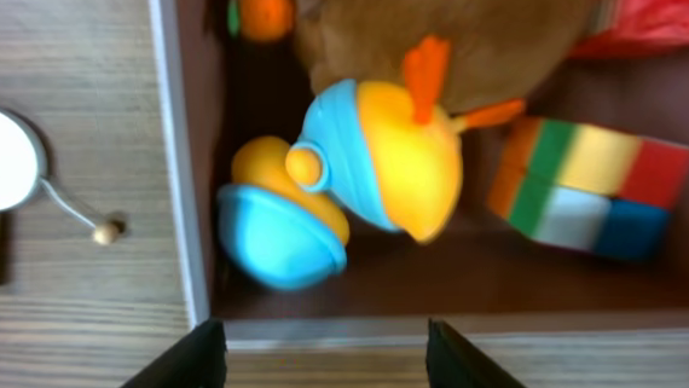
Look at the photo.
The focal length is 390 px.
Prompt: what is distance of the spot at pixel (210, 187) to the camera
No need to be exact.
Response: Maybe 5 in.

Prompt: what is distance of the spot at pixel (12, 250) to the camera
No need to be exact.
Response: Maybe 8 in.

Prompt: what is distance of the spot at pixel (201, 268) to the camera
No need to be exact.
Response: Maybe 5 in.

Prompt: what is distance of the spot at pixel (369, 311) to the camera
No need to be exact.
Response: Maybe 5 in.

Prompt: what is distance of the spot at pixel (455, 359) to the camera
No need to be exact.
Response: Maybe 3 in.

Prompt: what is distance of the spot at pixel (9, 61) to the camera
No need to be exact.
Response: Maybe 7 in.

